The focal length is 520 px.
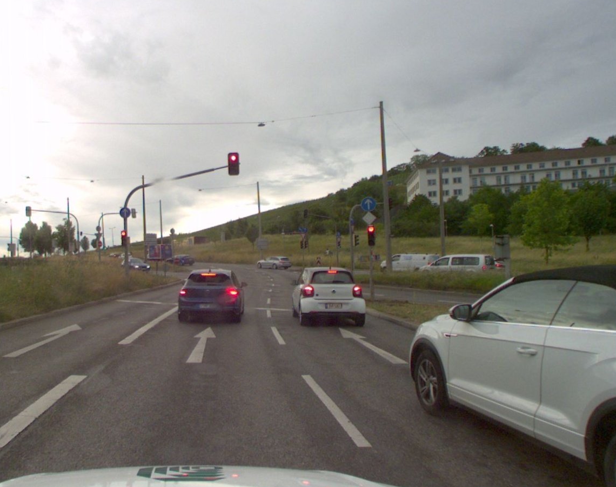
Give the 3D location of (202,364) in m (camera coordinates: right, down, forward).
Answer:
(-1.69, 1.86, 8.00)

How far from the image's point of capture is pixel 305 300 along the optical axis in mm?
13832

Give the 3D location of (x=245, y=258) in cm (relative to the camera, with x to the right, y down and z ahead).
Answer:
(-1008, 229, 8002)

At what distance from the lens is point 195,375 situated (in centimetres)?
718

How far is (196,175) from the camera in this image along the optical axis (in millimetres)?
25433

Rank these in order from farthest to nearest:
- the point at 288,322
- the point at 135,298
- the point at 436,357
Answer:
1. the point at 135,298
2. the point at 288,322
3. the point at 436,357

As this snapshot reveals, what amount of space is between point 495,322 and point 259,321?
1066cm

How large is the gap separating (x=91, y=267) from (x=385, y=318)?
1419 cm

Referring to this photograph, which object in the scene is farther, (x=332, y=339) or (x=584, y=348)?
(x=332, y=339)

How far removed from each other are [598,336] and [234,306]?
10961 mm

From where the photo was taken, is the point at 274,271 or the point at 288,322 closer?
the point at 288,322

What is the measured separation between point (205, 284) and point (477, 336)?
9.97 metres

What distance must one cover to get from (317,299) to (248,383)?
23.4 ft

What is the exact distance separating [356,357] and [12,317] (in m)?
8.91

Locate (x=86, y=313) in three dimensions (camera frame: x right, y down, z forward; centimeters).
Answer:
(-723, 222, 1581)

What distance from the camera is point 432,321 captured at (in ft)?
19.4

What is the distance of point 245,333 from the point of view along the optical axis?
12003 mm

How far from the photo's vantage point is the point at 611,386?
11.6ft

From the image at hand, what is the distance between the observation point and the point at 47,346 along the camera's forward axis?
9.11 metres

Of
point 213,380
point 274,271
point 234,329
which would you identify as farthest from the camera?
point 274,271

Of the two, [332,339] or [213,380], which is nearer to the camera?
[213,380]

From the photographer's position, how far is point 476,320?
520cm

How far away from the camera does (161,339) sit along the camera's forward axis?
10581mm
